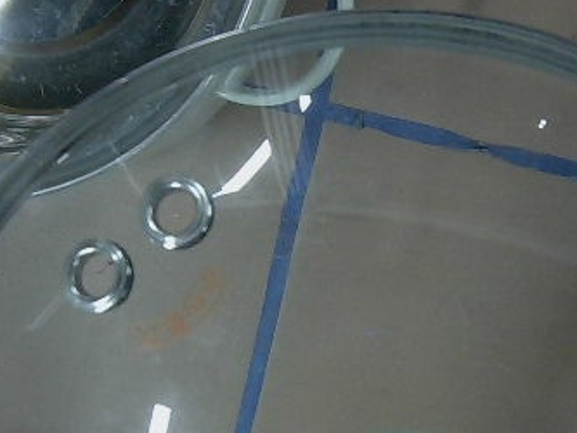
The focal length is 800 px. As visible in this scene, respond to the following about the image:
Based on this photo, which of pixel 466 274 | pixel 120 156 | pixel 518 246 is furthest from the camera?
pixel 466 274

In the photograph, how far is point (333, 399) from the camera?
46.9 centimetres

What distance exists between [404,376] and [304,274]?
0.292 feet

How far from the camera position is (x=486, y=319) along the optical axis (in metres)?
0.455

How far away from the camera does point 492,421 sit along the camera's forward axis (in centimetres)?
46.9

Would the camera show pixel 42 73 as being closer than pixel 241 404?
Yes

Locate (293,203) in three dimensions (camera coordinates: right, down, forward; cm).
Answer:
(0.2, -0.6, 36.1)

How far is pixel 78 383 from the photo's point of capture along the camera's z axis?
1.302ft

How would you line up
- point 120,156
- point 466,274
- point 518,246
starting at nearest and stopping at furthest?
point 120,156 → point 518,246 → point 466,274

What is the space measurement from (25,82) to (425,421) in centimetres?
28.8

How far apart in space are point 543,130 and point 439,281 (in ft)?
0.328

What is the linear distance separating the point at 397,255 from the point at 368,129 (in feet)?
0.239

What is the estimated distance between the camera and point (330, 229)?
396 mm

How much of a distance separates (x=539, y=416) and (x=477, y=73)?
207mm

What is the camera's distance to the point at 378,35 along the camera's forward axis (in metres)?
0.196

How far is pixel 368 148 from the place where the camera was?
42.7 centimetres

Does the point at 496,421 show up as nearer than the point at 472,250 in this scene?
No

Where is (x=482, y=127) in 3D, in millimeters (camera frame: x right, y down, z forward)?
(104, -48, 429)

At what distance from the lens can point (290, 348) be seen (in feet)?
1.518

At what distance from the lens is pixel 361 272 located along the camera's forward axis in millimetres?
452

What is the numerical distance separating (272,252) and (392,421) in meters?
0.155

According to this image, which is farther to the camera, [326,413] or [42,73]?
[326,413]

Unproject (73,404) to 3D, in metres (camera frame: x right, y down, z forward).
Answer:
(-0.109, 0.096, 0.408)
